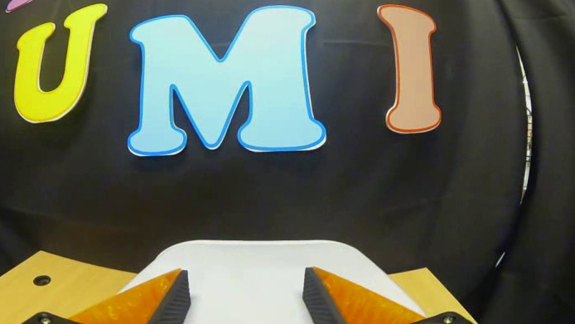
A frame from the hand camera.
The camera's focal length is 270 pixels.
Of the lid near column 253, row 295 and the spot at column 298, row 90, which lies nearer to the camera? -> The lid near column 253, row 295
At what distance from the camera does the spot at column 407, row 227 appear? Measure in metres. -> 0.547 metres
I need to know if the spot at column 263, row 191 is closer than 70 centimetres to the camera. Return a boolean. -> True
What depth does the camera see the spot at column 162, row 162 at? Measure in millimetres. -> 434 millimetres
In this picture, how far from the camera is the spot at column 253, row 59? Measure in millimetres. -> 401 millimetres
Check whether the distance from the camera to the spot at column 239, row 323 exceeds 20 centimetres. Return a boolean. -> False
